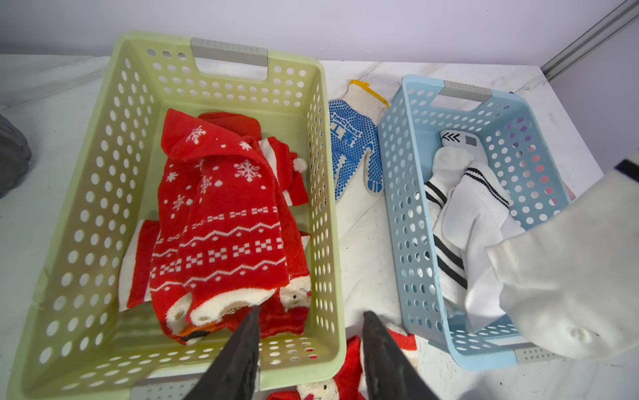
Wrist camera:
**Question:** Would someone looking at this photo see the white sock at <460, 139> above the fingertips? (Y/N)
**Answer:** Y.

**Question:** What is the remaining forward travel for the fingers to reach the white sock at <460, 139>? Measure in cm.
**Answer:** 29.8 cm.

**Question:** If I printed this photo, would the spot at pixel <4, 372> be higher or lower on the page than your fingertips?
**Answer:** Lower.

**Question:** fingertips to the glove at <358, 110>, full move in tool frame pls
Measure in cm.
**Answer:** 6.8 cm to the right, 4.2 cm up, 30.6 cm forward.

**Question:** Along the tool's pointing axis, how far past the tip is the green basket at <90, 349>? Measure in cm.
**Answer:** 4.8 cm.

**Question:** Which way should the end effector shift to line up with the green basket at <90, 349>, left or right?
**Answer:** Left.

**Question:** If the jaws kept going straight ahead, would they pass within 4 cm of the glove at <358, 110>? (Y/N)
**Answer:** N.

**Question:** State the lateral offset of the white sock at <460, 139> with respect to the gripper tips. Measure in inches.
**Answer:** 9.2 in to the right.

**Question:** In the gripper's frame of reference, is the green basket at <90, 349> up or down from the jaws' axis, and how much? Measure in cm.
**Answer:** 9.7 cm down.

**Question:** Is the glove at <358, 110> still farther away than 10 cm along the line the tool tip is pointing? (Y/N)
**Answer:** Y.

